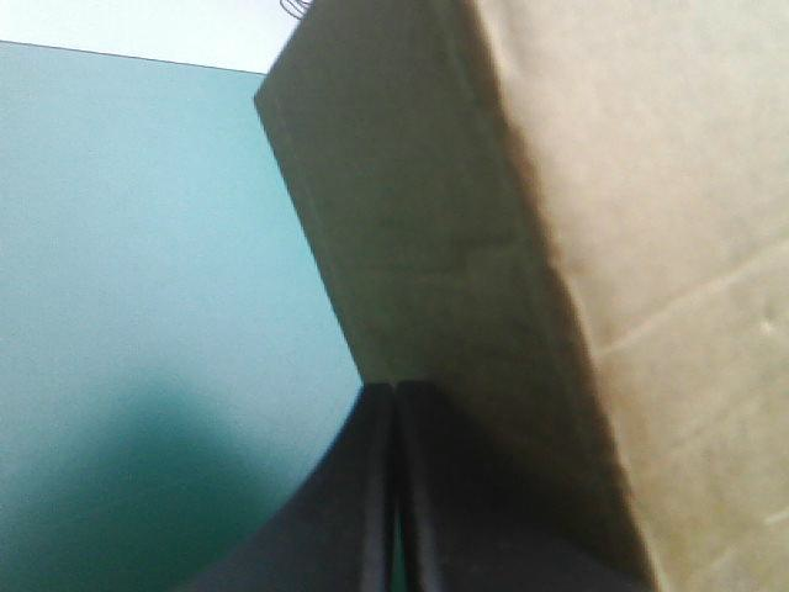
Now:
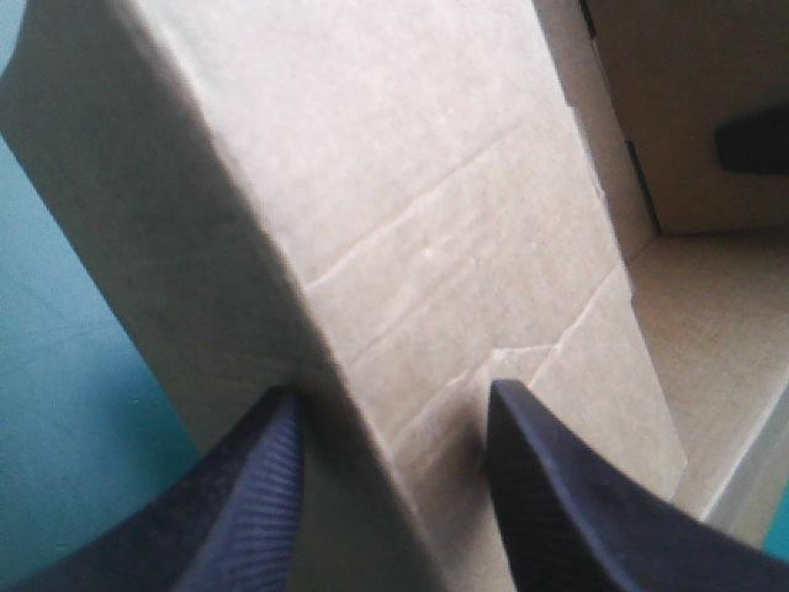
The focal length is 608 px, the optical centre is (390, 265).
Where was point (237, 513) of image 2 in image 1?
on the gripper
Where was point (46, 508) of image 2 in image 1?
out of view
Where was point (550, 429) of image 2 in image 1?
on the gripper
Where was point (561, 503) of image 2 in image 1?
on the gripper
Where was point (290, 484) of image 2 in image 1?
on the gripper
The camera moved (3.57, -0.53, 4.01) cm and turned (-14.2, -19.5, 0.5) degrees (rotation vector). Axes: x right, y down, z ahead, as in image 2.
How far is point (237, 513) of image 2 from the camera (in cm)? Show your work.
In image 1: it moves with the camera, so can't triangulate
Depth by eye ≈ 7.7 cm
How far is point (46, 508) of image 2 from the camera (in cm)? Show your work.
In image 1: out of view, so can't triangulate
Depth by eye ≈ 29.6 cm
